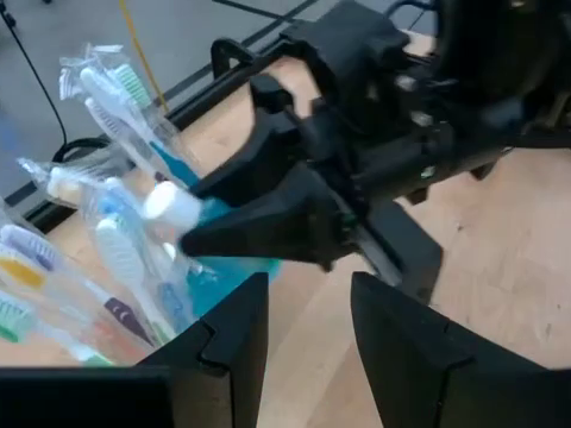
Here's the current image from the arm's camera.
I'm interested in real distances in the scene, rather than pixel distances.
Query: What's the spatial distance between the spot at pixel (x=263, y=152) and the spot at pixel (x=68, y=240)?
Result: Around 24.8 cm
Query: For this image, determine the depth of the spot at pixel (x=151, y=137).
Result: Around 23.7 cm
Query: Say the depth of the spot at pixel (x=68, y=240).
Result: Around 36.1 cm
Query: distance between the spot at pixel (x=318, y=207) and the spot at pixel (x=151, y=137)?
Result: Around 12.0 cm
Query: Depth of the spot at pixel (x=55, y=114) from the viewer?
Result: Around 188.5 cm
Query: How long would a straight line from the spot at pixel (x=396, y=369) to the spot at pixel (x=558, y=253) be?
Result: Around 36.4 cm
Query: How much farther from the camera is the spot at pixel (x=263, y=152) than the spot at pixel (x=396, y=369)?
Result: Around 14.5 cm
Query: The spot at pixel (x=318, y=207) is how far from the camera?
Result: Around 18.5 cm
